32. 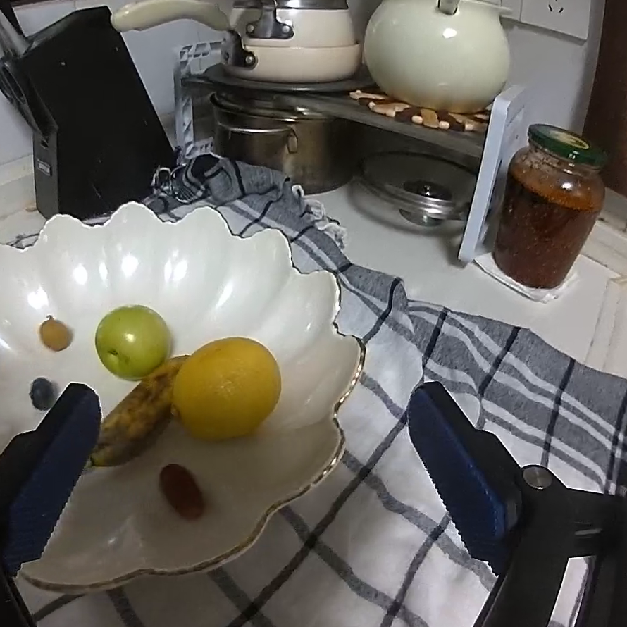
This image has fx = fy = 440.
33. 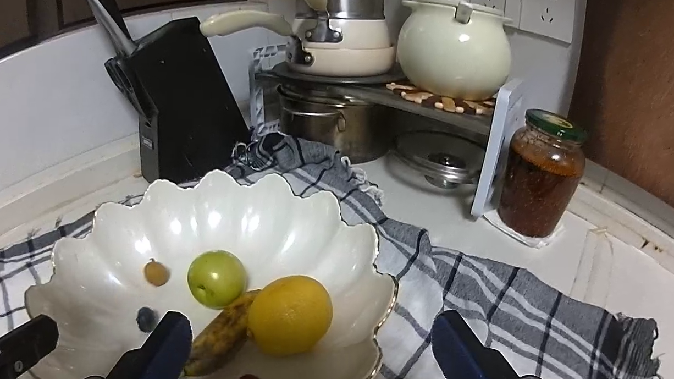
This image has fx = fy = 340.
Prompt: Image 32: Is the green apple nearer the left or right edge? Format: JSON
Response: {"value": "left"}

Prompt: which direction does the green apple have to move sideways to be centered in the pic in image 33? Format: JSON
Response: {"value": "right"}

